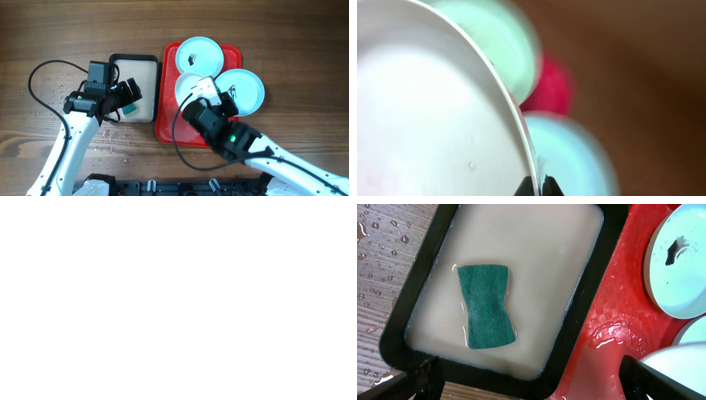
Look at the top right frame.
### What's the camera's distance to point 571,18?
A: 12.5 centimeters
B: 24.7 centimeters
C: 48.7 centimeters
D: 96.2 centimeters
C

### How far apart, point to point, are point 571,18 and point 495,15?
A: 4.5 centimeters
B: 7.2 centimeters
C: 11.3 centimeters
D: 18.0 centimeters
D

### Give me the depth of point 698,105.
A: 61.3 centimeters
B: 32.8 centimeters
A

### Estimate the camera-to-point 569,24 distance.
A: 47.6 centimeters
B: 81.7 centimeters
A

